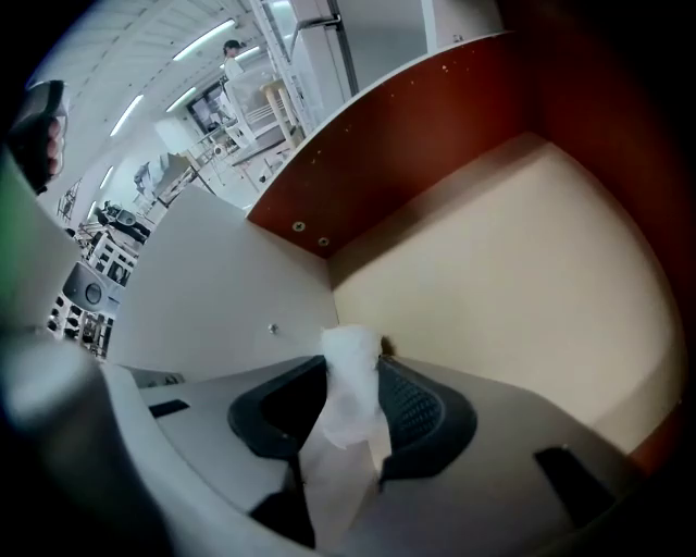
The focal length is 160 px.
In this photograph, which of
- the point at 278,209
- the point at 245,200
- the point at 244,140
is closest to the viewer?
the point at 278,209

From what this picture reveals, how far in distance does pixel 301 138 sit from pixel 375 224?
1074mm

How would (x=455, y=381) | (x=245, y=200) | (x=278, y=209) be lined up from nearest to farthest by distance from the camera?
(x=455, y=381) < (x=278, y=209) < (x=245, y=200)

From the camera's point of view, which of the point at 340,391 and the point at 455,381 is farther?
the point at 340,391

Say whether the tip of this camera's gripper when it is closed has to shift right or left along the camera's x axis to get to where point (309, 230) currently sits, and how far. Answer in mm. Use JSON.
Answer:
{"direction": "left", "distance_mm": 31}

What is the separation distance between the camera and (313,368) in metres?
0.096

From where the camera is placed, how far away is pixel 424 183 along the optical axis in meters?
0.125

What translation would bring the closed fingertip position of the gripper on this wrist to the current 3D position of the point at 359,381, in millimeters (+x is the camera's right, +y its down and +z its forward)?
(13, 18, -4)

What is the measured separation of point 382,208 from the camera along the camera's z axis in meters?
0.140

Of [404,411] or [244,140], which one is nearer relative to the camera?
[404,411]

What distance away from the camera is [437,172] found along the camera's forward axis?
117 mm

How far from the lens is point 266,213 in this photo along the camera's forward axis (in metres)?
0.120

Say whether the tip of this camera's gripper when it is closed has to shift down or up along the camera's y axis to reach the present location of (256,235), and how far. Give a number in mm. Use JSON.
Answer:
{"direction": "up", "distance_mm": 87}

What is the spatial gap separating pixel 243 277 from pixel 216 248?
27 millimetres

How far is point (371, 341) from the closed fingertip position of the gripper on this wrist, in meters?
0.023

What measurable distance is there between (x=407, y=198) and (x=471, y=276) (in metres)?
0.085

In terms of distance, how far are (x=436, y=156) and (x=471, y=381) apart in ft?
0.503

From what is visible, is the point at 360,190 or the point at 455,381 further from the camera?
the point at 360,190

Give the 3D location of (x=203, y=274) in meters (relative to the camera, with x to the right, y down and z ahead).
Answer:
(-0.086, -0.002, 0.079)

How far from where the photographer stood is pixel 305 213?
130 mm

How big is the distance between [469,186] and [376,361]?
155 mm

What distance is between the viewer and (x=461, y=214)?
0.360 feet

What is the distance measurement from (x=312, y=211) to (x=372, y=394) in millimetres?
147

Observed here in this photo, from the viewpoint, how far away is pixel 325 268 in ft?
0.569

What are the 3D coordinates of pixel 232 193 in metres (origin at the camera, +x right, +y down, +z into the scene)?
(-1.286, -0.916, 1.455)

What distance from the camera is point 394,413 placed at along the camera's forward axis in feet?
0.278

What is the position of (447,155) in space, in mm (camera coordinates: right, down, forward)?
(78, -99, 104)
